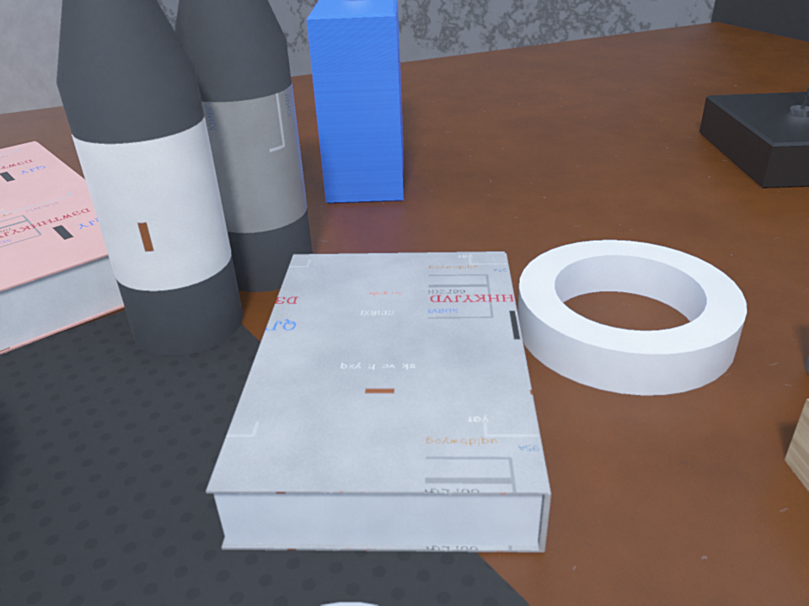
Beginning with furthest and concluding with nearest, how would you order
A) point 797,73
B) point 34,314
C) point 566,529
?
1. point 797,73
2. point 34,314
3. point 566,529

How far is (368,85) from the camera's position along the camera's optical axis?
47.2cm

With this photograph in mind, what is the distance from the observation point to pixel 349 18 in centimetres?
44.8

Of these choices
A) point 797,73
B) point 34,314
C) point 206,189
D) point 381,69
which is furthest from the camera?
point 797,73

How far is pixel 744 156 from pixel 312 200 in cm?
34.2

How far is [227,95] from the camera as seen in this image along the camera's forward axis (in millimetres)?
350

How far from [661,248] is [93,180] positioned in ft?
0.99

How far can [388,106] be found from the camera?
479 mm

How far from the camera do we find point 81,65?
28.5 centimetres

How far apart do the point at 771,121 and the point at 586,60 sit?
1.246 feet

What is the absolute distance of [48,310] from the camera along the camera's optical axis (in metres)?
0.38

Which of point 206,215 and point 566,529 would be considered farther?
point 206,215

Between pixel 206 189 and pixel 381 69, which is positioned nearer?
pixel 206 189

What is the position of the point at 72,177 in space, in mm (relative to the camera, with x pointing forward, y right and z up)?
(486, -236, 90)

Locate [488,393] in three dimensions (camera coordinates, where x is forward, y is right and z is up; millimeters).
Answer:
(277, 34, -37)

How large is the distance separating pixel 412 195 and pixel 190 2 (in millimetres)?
231

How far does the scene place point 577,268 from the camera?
1.267 feet

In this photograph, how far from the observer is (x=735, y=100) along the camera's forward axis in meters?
0.59

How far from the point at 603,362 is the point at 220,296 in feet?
0.64

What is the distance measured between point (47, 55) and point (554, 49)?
275.0cm

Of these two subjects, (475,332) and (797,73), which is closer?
(475,332)

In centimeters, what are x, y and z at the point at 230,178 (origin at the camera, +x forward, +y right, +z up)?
(37.5, -9.6, 6.9)

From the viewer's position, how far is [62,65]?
29.1cm
